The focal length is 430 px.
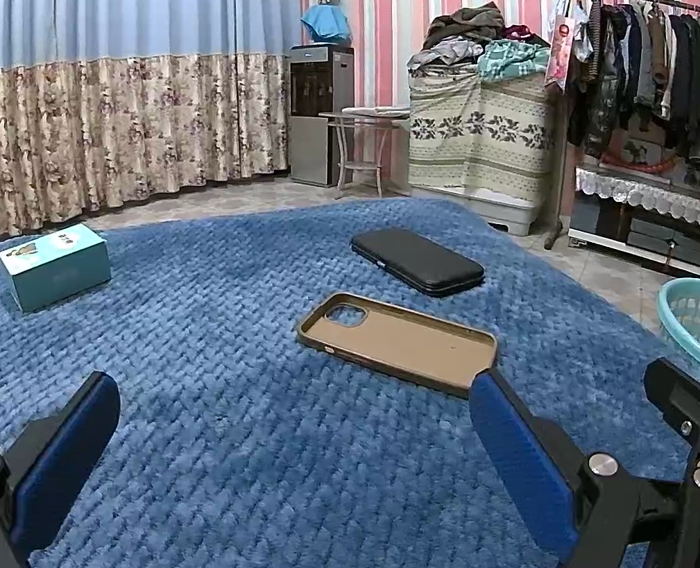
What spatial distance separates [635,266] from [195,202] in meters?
2.618

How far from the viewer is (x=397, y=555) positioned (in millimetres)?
175

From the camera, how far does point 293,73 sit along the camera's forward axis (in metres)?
2.902

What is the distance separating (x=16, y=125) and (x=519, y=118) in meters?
2.663

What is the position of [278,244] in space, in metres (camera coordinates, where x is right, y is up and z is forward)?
(-0.086, 0.048, 0.511)

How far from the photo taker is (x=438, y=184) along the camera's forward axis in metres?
2.366

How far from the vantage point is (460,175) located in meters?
2.264

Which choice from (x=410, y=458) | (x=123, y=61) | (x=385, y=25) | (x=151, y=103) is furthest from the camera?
(x=385, y=25)

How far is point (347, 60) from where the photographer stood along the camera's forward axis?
111.64 inches

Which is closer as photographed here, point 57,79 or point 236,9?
point 57,79

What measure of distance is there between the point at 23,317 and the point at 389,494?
35.3cm

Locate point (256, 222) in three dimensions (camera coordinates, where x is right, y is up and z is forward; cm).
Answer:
(-12.4, 8.1, 55.6)

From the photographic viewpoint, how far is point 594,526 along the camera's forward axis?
0.054 m

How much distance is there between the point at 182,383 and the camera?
27.9cm

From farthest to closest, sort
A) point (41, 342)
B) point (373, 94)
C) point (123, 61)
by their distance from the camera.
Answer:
point (373, 94) → point (123, 61) → point (41, 342)

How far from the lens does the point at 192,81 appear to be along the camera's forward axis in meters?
2.487

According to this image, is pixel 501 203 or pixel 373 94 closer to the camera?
pixel 501 203

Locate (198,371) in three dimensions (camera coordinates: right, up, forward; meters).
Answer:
(-0.108, -0.065, 0.293)

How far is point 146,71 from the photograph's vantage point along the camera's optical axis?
7.250ft

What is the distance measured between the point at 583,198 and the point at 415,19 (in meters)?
1.640

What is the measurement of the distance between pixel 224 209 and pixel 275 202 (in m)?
0.328

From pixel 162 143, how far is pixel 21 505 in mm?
2871

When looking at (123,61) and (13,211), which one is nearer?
(13,211)
